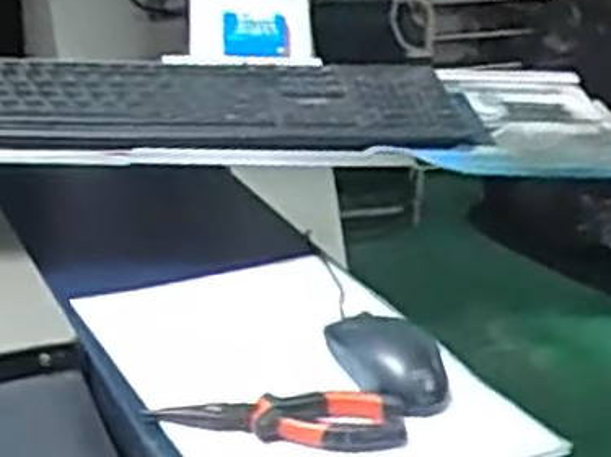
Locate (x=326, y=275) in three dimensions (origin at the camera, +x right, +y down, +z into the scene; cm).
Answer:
(1.6, 3.7, 86.1)

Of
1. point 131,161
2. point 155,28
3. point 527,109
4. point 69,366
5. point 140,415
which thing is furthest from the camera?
point 155,28

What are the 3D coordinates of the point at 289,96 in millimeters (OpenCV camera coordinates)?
(-13, -105, 880)

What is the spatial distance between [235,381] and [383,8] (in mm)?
2147

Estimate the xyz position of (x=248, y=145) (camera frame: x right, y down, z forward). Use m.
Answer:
(-0.043, -0.062, 0.831)

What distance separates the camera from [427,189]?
9.592ft

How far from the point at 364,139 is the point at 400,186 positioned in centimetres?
209.5

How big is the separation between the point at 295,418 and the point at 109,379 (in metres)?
0.122

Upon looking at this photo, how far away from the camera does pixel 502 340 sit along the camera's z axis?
2.576 metres

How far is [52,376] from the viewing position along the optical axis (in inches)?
28.88

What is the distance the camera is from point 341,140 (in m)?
0.848

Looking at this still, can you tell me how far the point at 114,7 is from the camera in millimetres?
1203

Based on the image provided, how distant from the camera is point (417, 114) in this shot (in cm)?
89.9

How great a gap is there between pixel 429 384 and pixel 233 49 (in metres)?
0.416

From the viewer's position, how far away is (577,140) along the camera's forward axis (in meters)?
0.904

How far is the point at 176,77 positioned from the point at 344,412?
361mm

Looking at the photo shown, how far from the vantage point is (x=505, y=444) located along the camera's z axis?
671 millimetres

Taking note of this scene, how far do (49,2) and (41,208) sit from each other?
40.8 cm

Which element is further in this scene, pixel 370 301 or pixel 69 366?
pixel 370 301

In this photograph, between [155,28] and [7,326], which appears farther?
[155,28]

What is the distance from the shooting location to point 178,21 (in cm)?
117.8

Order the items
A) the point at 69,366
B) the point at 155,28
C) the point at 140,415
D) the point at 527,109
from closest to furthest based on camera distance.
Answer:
1. the point at 140,415
2. the point at 69,366
3. the point at 527,109
4. the point at 155,28

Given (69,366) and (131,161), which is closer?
(69,366)
